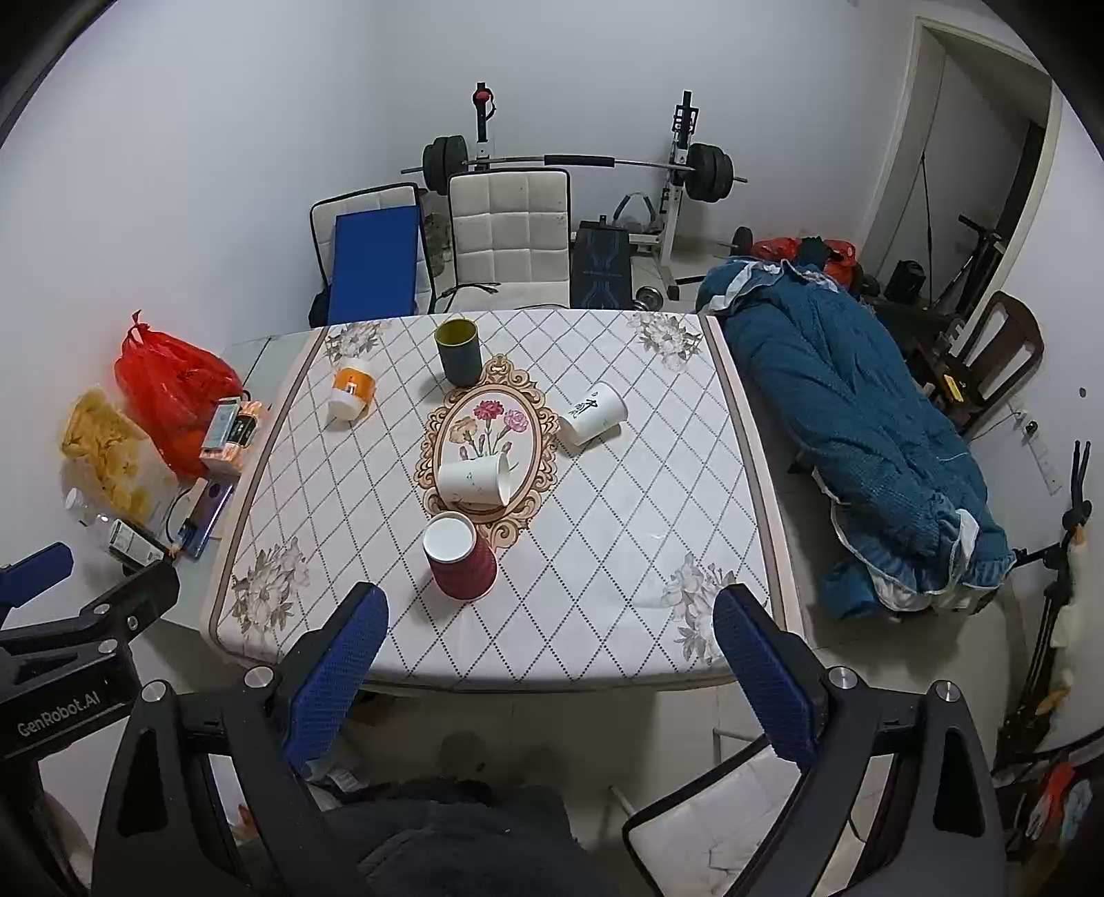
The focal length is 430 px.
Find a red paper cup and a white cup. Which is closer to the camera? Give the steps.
Red paper cup: pixel (461, 559), depth ~ 44.9 cm
White cup: pixel (599, 409), depth ~ 62.2 cm
Compare the depths: 44.9 < 62.2
Closer to the camera: red paper cup
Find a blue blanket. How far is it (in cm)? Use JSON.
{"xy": [902, 481], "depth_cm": 90.2}
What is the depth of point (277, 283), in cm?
104.2
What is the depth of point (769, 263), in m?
1.622
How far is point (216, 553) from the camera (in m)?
0.551
